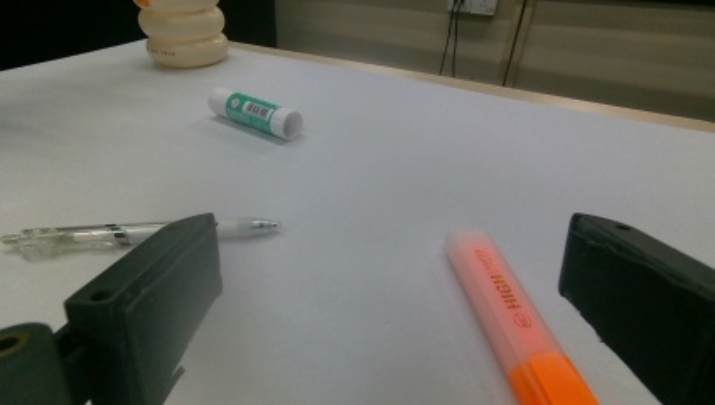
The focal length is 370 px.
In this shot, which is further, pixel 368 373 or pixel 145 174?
pixel 145 174

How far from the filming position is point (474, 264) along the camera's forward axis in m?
0.179

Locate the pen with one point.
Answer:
(139, 232)

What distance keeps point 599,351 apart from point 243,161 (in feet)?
0.814

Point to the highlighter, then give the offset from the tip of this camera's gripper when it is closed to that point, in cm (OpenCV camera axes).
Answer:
[513,311], offset (5.7, 4.0, 4.2)

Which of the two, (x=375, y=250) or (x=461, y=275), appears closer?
(x=461, y=275)

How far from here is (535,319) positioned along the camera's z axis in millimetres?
152

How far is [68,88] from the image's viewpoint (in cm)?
40.6

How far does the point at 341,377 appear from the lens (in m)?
0.145

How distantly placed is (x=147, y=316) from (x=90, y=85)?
471 mm

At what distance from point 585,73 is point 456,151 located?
52.29 inches

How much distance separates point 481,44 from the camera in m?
1.397

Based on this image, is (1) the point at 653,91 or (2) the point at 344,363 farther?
(1) the point at 653,91

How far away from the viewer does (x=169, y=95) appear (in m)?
0.394

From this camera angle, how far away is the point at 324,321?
0.545 ft

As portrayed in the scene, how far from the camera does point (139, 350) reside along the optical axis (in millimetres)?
61

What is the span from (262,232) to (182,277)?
0.139m

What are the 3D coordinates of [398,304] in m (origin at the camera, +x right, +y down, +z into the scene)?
(0.020, 0.049, 0.174)

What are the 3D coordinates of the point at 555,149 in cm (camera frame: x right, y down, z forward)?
(16.6, -4.3, 30.4)
